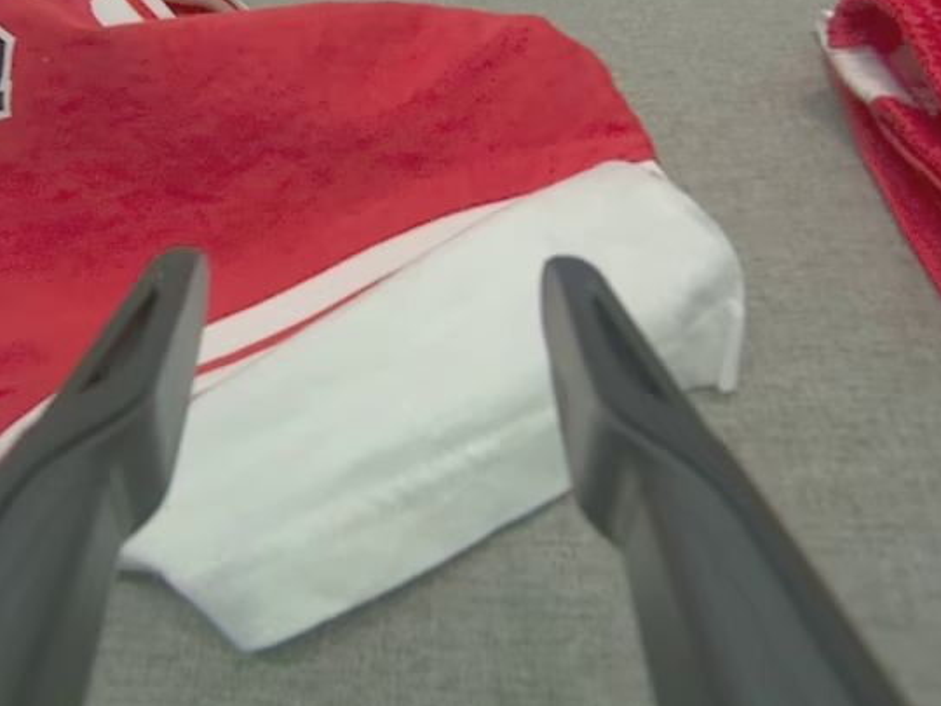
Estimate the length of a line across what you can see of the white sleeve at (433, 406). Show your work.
Real span ≈ 12.7 cm
Opposite edges: (150, 574), (725, 235)
Apparent span = √((725 − 150)² + (574 − 235)²) = 667 px
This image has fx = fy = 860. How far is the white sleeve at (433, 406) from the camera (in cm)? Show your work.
Depth = focal length × real span / apparent span = 860 × 12.7 / 667 = 16.4 cm
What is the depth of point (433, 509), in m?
0.15
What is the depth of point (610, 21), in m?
0.29
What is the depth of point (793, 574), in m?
0.07
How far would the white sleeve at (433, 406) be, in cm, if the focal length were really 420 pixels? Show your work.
Depth = focal length × real span / apparent span = 420 × 12.7 / 667 = 8.0 cm
